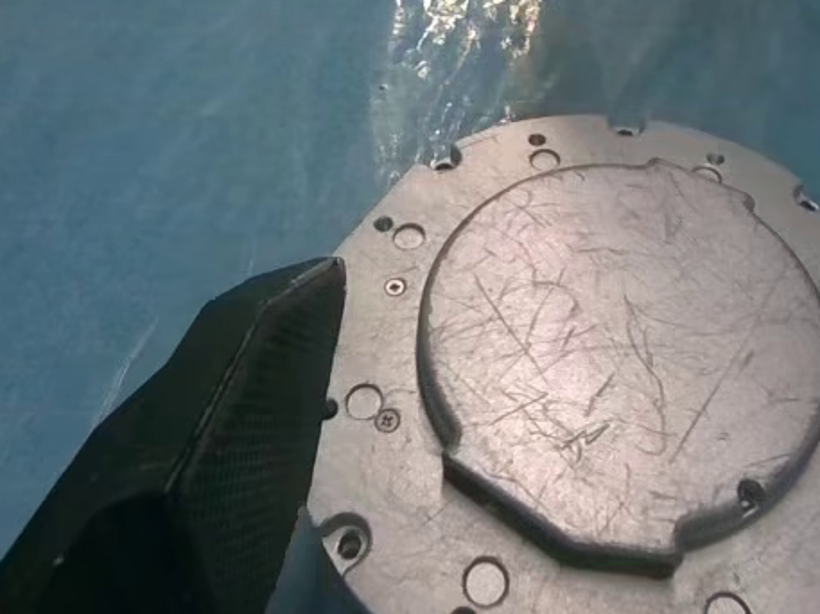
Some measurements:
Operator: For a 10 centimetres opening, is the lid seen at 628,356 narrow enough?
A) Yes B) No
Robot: A
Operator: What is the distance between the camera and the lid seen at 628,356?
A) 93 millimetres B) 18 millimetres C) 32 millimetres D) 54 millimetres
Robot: A
